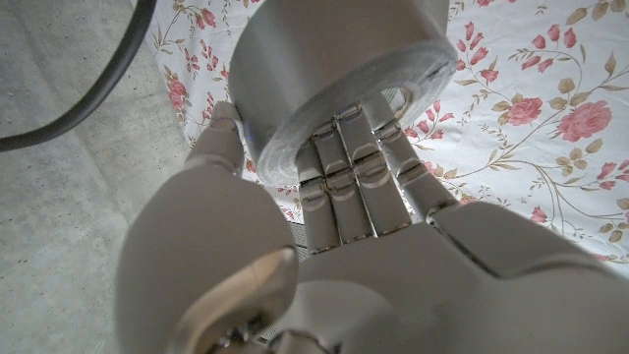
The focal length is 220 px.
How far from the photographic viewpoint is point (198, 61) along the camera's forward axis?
606 millimetres

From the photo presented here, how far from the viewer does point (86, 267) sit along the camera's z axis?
2.167 feet

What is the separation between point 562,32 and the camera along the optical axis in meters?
0.349

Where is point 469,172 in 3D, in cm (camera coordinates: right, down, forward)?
(35.8, -2.0, 49.0)

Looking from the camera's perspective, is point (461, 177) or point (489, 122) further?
point (461, 177)

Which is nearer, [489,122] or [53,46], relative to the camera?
[489,122]

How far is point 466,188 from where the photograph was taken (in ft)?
1.652

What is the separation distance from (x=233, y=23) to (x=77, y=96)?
46.7 cm

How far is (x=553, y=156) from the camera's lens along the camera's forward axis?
1.396 ft

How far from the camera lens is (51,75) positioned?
0.537 metres

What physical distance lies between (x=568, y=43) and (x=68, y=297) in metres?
1.243

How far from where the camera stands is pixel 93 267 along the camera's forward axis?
2.222ft

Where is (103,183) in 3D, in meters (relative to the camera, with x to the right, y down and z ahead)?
(-0.635, 0.002, 0.675)

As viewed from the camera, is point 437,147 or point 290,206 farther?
point 290,206

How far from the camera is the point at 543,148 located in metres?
0.426

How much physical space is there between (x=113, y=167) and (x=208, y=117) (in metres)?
0.336

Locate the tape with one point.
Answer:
(339, 73)

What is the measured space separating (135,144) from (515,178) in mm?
1072
